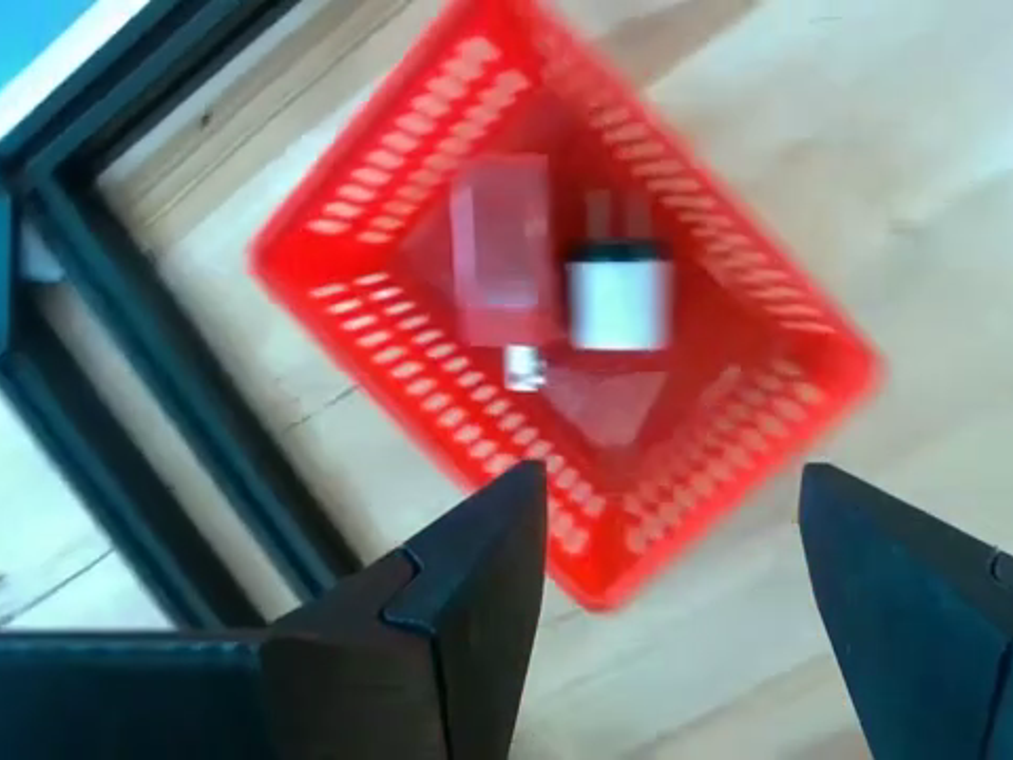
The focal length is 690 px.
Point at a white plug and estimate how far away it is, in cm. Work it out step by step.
Pixel: (615, 296)
Endpoints: (568, 271), (672, 271)
Size in the image = 672 − 568 = 104 px
True size ≈ 3.2 cm
Depth = focal length × true size ÷ size in the image = 690 × 3.2 ÷ 104 = 21.2 cm
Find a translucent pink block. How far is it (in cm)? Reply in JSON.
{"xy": [501, 254], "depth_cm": 19.9}
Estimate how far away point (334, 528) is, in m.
0.275
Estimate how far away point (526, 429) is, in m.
0.248
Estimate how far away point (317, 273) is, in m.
0.215
